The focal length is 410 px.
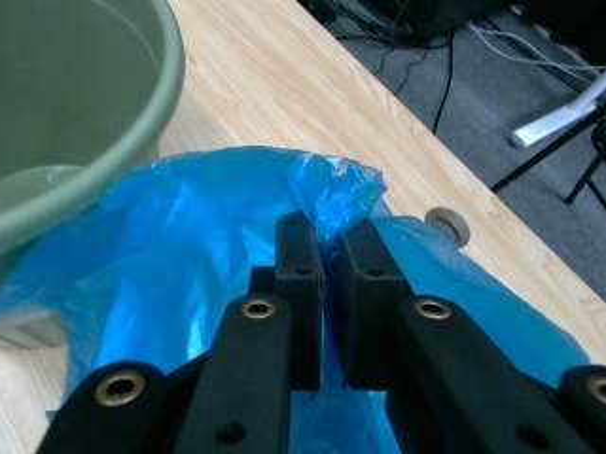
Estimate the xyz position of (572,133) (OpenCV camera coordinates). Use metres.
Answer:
(0.629, -0.219, 0.993)

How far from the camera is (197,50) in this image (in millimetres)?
485

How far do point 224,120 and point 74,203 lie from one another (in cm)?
30.9

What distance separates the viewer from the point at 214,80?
466mm

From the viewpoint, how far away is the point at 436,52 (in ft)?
5.487

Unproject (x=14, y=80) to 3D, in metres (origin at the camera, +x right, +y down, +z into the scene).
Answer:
(-0.208, -0.106, 0.282)

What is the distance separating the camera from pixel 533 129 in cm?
149.0

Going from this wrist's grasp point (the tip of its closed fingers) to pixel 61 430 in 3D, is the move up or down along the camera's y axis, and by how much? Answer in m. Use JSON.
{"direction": "down", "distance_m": 0.019}

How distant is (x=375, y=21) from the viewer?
5.219 ft

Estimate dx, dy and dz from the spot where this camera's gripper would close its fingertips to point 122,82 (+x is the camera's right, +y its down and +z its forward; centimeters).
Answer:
(-12.2, -10.2, 15.1)

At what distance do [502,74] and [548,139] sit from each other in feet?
1.130

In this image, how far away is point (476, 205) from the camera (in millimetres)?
457

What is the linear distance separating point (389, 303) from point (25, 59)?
0.314m

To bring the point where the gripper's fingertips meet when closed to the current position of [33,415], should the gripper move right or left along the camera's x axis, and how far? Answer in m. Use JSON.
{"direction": "left", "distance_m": 0.185}

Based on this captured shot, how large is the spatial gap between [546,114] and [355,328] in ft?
6.056

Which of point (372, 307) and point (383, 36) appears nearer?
point (372, 307)

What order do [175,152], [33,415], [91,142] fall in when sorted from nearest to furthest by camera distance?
[33,415], [91,142], [175,152]

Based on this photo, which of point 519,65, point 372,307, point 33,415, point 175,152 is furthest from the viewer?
point 519,65

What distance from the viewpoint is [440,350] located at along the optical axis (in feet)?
0.201

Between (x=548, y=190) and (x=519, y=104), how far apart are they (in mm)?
402

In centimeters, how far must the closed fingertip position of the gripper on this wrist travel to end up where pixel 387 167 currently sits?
36.1

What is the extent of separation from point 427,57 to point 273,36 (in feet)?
4.253

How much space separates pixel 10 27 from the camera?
0.836 ft

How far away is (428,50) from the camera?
1.671m

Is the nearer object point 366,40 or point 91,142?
point 91,142

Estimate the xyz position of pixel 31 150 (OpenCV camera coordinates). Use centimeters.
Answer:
(-22.8, -6.4, 33.1)
